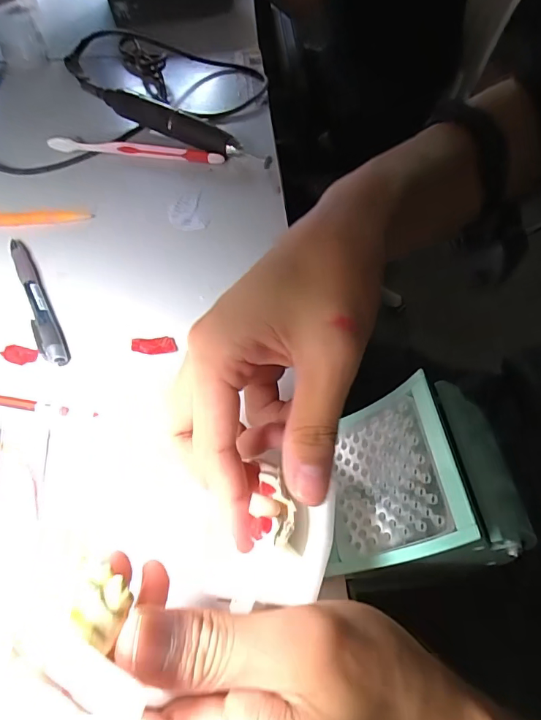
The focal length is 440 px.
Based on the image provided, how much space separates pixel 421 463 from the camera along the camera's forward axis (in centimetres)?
19.4

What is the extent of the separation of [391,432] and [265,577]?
0.283 ft

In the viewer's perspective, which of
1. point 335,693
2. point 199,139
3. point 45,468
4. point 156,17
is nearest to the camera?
point 335,693

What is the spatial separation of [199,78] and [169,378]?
427 millimetres

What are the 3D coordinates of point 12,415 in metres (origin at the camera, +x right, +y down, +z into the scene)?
(-0.157, 0.034, 0.268)

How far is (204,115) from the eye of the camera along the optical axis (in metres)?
0.458

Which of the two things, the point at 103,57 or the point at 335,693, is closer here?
the point at 335,693

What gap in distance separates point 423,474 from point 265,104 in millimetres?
440

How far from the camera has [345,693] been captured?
0.128 m

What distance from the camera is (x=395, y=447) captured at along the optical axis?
0.207m

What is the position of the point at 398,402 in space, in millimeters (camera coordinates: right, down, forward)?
(62, 21, 213)

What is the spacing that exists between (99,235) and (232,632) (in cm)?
33.3

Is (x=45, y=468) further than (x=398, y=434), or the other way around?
(x=45, y=468)

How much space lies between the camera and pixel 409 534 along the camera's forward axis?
0.189 meters

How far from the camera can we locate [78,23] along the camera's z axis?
733 mm

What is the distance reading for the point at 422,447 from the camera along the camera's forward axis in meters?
0.197

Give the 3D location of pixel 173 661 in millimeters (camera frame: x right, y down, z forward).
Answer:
(-28, 87, 127)

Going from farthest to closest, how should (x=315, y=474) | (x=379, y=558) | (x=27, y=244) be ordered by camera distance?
(x=27, y=244) > (x=379, y=558) > (x=315, y=474)

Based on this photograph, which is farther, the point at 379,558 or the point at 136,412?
the point at 136,412

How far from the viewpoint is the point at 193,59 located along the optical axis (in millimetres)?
524

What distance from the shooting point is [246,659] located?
0.430 feet

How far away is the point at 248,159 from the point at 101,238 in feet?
0.501

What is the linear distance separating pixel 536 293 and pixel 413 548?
0.293 meters
